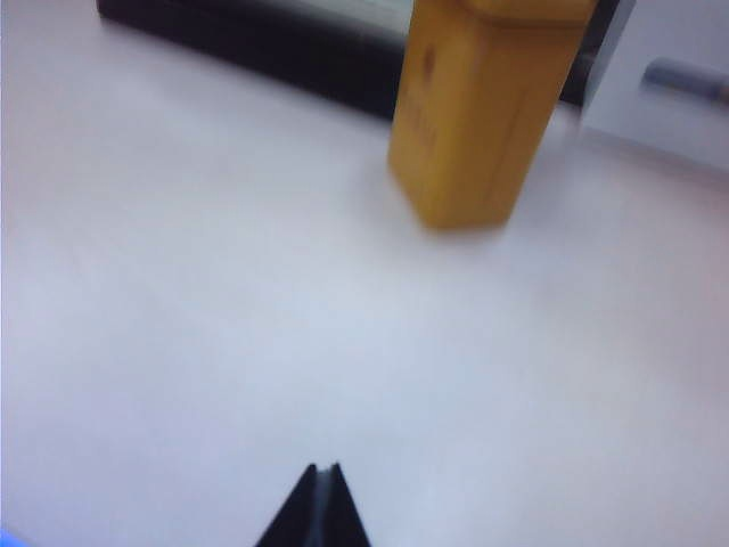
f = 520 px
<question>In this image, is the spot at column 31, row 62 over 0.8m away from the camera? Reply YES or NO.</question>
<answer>NO</answer>
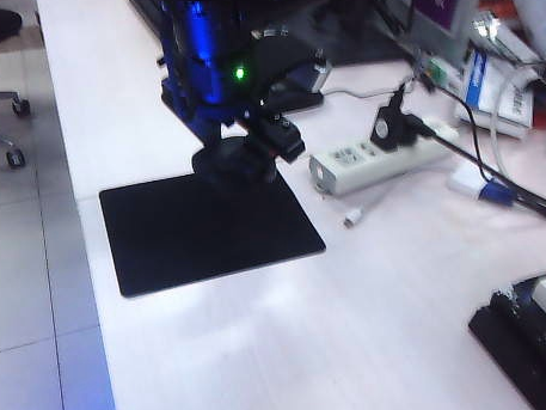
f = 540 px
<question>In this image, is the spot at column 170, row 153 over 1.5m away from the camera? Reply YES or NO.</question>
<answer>NO</answer>
